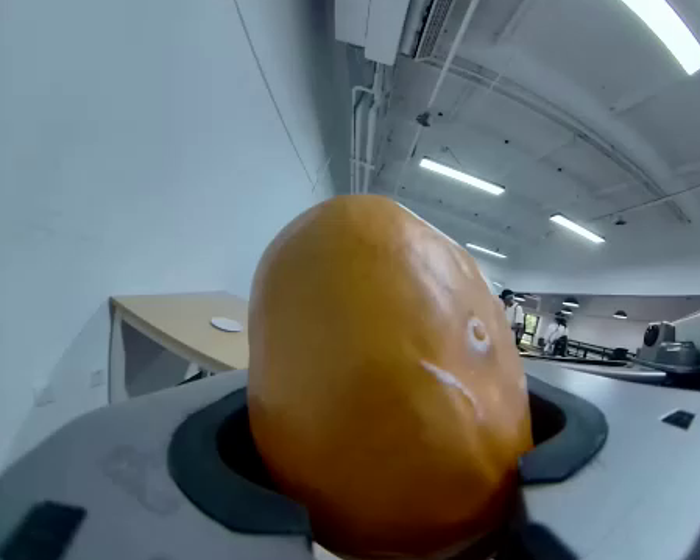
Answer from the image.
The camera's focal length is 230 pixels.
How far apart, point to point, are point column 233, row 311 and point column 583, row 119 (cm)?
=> 341.5 centimetres.
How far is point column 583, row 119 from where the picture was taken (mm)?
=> 1290 millimetres.
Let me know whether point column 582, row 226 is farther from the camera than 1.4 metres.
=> Yes.
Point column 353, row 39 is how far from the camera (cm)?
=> 117.7 centimetres.
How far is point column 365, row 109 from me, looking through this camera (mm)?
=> 1892 millimetres.
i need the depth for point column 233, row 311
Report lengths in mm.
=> 1321 millimetres.
